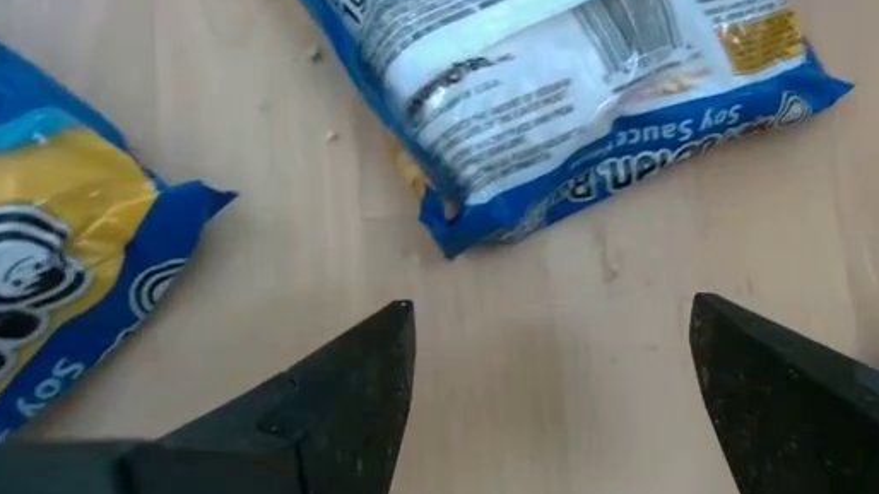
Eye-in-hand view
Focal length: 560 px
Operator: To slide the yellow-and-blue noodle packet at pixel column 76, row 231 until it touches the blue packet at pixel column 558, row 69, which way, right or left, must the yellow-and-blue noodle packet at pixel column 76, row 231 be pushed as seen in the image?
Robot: Right.
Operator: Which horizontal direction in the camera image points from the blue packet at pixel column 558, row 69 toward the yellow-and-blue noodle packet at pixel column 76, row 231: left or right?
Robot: Left.
